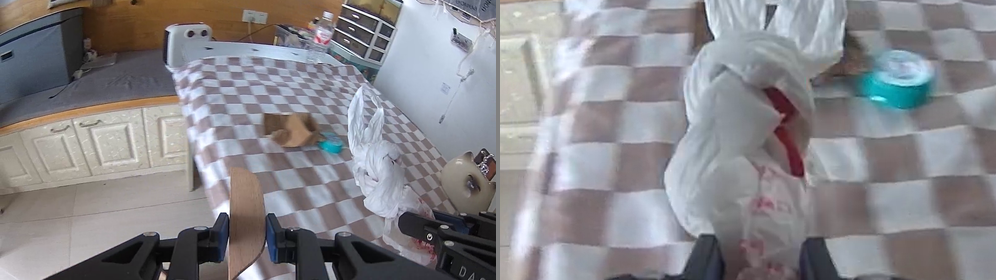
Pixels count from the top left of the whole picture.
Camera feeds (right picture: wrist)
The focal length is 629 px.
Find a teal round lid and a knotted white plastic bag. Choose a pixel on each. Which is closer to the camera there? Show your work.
Teal round lid: pixel (896, 78), depth ≈ 41.3 cm
Knotted white plastic bag: pixel (761, 118), depth ≈ 14.5 cm
Comparison: 14.5 < 41.3
Closer to the camera: knotted white plastic bag
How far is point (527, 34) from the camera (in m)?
1.111
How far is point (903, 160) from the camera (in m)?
0.374
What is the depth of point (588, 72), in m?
0.436
